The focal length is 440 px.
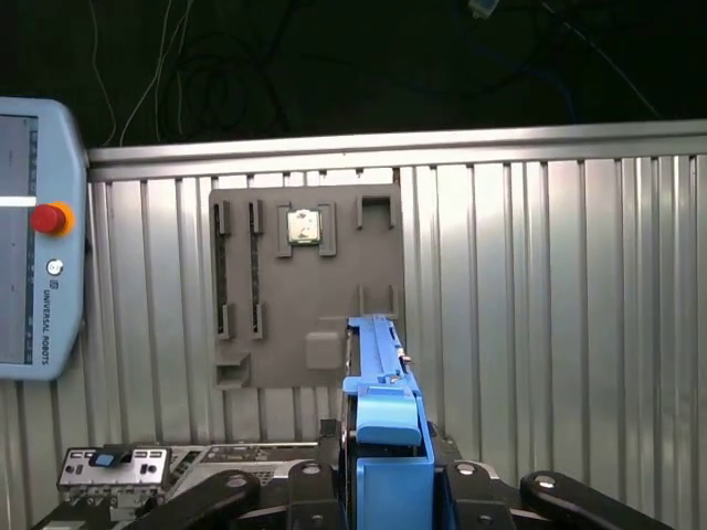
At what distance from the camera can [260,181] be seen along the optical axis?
47.9cm

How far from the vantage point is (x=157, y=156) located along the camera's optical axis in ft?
1.576

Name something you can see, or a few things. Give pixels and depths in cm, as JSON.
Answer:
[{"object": "grey plate", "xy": [277, 309], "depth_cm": 47.8}, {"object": "metal panel", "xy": [123, 464], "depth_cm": 36.2}, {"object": "pendant", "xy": [33, 243], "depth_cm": 45.5}, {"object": "small silver square", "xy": [303, 224], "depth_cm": 46.1}, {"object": "disk", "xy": [378, 369], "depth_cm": 16.3}, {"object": "table", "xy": [554, 330], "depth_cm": 47.8}]

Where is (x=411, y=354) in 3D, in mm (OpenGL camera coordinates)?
(64, -93, -482)

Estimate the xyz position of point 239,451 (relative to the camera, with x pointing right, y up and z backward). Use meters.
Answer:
(-0.122, -0.193, -0.464)

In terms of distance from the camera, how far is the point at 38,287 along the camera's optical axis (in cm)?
45.5

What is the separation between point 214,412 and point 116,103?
123.3 cm

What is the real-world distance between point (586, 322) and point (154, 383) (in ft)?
1.600

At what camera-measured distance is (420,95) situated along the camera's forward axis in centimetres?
130.6

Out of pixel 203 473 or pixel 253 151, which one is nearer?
pixel 203 473

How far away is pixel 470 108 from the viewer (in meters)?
1.305

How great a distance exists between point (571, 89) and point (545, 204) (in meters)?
1.045

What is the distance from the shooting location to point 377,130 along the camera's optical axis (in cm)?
131.4

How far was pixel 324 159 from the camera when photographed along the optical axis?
478 mm

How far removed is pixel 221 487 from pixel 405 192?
41.2 centimetres

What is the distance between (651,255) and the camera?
47.2cm

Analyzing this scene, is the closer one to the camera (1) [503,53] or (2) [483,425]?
(2) [483,425]

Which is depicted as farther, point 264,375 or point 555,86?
point 555,86
